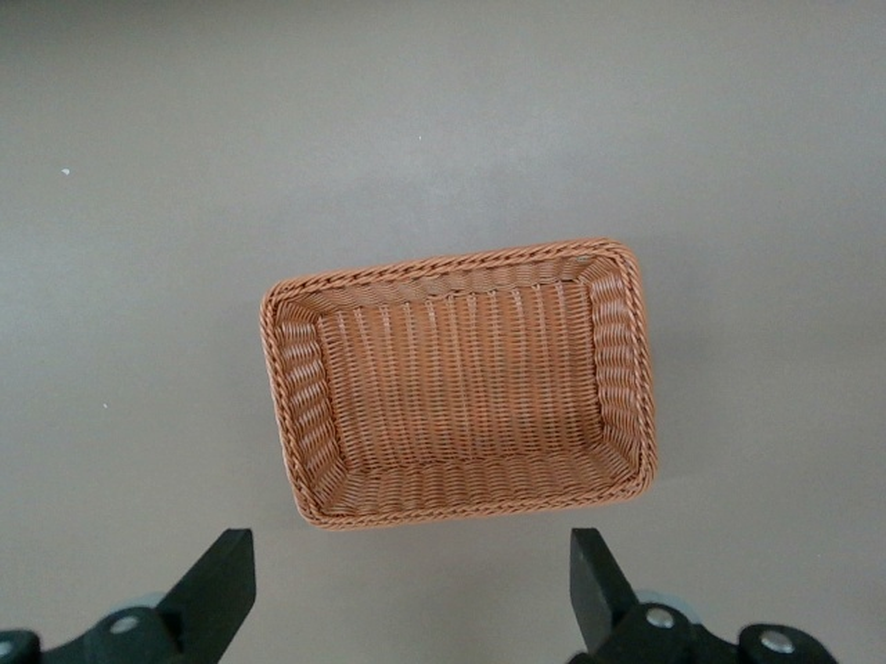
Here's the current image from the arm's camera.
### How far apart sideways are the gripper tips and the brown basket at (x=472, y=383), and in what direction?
Right: 35mm

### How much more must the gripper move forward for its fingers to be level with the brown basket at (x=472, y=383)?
Roughly 379mm

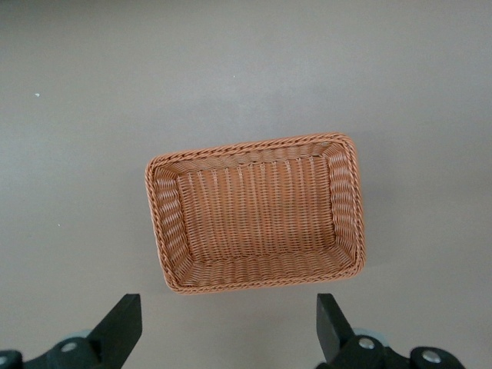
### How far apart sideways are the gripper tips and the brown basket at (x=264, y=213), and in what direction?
Right: 38mm

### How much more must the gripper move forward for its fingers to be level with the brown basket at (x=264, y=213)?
Roughly 379mm

